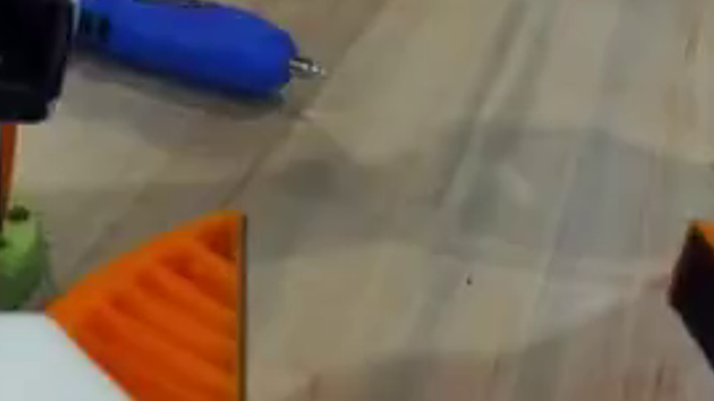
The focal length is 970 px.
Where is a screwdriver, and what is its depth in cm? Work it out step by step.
Position in the image: (197, 41)
Edges: (185, 83), (206, 0)
Size in pixels = √((206 − 185)² + (83 − 0)²) = 86 px
Physical size ≈ 4.6 cm
Distance = focal length × physical size ÷ size in pixels = 970 × 4.6 ÷ 86 = 51.9 cm
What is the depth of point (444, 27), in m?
0.629
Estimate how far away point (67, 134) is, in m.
0.507
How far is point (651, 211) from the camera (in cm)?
48.1
